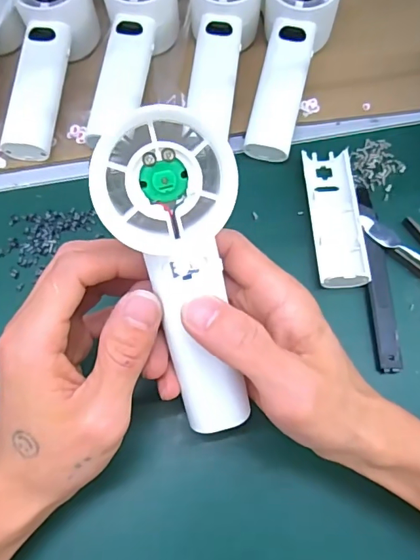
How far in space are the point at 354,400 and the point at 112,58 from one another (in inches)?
11.53

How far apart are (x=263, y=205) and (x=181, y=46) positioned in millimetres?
163

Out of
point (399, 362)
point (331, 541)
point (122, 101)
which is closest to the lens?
point (331, 541)

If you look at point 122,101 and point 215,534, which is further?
point 122,101

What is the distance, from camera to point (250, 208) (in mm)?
339

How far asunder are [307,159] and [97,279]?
0.667 feet

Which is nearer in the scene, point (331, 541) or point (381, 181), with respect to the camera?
point (331, 541)

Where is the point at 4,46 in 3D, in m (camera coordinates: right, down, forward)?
(-0.163, -0.185, 0.375)

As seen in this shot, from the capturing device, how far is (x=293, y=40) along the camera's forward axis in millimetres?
348

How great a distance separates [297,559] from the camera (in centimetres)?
26.2

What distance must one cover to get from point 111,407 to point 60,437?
26 millimetres

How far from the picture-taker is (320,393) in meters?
0.198

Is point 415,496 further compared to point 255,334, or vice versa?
point 415,496

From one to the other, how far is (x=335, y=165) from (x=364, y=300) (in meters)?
0.107

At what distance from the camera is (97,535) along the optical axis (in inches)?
10.54

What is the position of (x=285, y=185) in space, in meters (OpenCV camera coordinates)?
(0.055, -0.070, 0.343)

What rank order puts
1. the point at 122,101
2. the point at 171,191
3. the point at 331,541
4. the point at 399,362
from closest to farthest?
the point at 171,191 → the point at 331,541 → the point at 399,362 → the point at 122,101

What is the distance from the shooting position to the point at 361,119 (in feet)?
1.212

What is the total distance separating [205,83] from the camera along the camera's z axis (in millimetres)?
348

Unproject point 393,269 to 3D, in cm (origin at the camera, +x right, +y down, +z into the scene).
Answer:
(12.6, -0.7, 31.8)

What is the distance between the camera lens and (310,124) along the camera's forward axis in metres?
0.369

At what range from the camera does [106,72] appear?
0.345m

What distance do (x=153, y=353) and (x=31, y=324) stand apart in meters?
0.057
